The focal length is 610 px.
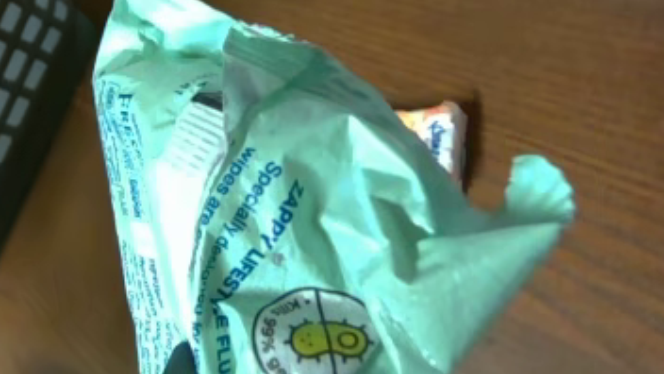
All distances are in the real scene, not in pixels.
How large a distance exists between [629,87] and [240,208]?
1.033 feet

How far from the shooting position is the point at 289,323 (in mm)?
74

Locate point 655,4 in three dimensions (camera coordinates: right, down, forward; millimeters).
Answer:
(166, -95, 347)

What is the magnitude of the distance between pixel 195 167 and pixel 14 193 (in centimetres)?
51.5

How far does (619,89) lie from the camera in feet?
1.13

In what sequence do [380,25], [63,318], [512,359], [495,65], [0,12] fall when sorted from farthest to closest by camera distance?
1. [63,318]
2. [0,12]
3. [380,25]
4. [495,65]
5. [512,359]

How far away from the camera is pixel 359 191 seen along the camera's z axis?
8.4 cm

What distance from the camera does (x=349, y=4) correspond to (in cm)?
43.2

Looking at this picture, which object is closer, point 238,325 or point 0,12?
point 238,325

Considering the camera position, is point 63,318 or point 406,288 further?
point 63,318

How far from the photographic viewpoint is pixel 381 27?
41.6 cm

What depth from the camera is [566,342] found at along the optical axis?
327mm

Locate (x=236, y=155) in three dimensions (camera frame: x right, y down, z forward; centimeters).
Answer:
(-1.3, -0.4, 8.1)

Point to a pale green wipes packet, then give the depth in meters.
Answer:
(270, 238), 0.078 meters

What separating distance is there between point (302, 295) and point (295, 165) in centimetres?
1.7

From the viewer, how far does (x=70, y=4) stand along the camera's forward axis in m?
0.52

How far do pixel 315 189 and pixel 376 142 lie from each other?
0.036 feet

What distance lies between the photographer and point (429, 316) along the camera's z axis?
0.08 m
